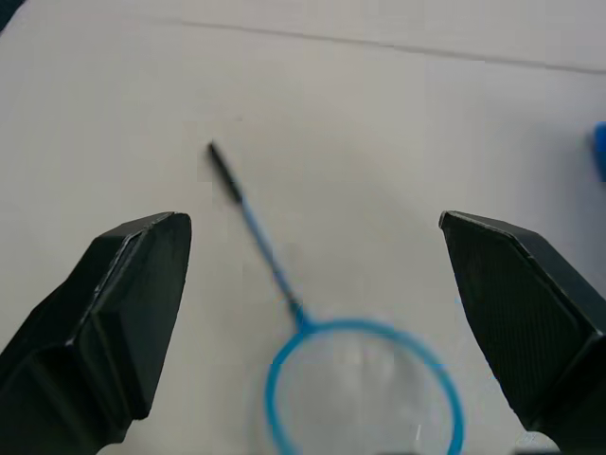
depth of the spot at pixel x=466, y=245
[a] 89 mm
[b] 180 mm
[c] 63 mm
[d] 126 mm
a
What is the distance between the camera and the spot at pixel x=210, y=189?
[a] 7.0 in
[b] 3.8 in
a
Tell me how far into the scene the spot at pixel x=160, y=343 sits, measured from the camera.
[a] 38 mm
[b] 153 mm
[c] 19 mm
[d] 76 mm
d
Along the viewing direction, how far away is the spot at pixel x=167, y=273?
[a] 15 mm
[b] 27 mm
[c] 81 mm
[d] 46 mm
c
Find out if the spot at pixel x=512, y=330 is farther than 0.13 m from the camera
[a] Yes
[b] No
b
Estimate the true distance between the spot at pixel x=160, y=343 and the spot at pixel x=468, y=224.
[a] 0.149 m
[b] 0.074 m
b
